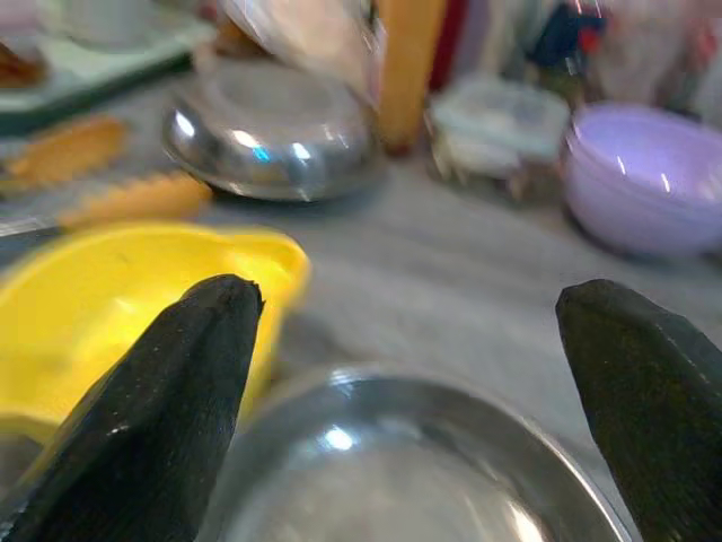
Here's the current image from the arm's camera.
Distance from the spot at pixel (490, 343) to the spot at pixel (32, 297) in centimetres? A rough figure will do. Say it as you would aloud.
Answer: Twenty-two centimetres.
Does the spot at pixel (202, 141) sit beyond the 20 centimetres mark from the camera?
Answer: Yes.
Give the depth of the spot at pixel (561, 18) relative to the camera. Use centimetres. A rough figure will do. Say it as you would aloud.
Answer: Forty-eight centimetres.
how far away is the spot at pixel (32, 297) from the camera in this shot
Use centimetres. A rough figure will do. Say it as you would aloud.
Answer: Eighteen centimetres.
